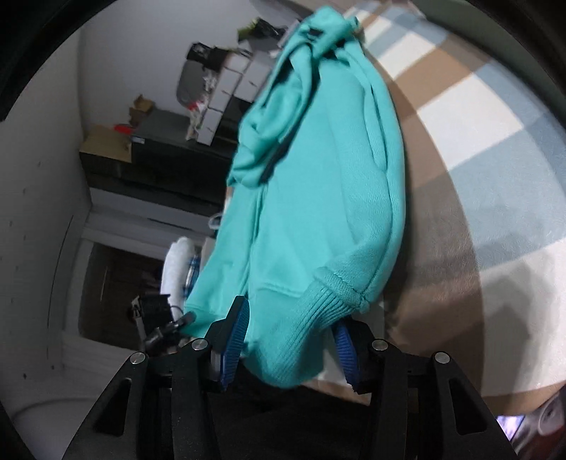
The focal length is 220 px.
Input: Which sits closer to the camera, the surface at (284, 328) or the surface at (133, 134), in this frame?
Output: the surface at (284, 328)
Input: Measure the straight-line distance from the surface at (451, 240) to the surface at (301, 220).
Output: 147 millimeters
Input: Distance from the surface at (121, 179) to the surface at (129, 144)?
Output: 507 millimeters
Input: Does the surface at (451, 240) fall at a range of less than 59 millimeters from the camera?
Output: no
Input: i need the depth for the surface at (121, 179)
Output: 1937 millimeters
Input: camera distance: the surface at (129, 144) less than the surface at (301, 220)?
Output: no
